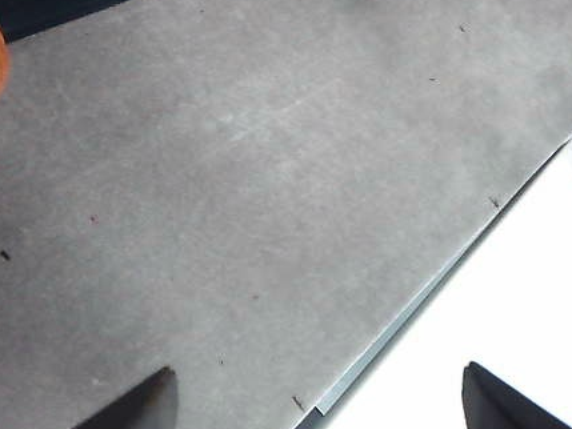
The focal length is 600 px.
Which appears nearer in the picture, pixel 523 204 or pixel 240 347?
pixel 240 347

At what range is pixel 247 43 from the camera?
1.310 ft

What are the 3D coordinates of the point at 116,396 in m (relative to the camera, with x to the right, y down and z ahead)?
(-0.077, 0.083, 0.280)

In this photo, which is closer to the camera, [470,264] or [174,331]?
[174,331]

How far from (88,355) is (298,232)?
133 mm

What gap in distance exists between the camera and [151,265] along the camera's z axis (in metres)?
0.312

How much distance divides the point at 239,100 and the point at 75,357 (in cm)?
18.0

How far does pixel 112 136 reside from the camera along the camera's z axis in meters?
0.333

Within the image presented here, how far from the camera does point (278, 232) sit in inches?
13.78

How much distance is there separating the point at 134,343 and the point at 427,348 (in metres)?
0.171

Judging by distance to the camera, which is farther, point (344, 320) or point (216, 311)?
point (344, 320)

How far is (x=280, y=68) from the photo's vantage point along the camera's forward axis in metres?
0.403

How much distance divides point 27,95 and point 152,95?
0.212 feet

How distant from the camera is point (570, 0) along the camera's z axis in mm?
597

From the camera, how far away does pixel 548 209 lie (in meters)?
0.452

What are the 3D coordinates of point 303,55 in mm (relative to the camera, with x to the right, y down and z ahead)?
(12, -108, 416)

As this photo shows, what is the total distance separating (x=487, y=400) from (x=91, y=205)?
0.252m

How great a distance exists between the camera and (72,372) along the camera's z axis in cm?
27.7

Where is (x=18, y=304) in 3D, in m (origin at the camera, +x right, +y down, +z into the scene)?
(-0.120, 0.041, 0.280)

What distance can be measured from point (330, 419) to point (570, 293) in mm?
216

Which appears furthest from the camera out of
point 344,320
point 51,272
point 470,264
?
point 470,264

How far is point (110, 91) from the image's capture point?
344 millimetres

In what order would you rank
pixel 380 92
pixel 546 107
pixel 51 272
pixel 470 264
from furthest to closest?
pixel 546 107 > pixel 380 92 > pixel 470 264 > pixel 51 272
